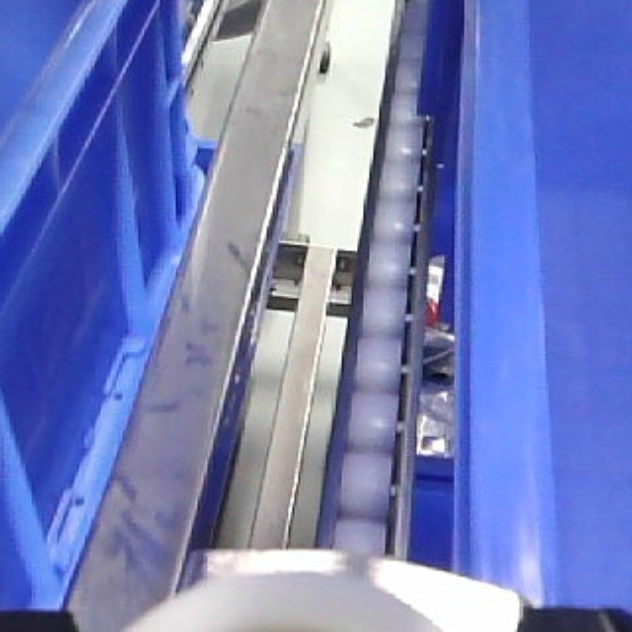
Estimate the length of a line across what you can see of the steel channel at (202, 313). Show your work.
Real size ≈ 3.8 cm
Opposite edges: (169, 302), (252, 329)
Apparent size = sqrt((252 - 169)^2 + (329 - 302)^2) = 87 px
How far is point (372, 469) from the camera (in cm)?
43.9
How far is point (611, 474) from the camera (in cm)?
41.3
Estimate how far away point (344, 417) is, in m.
0.461
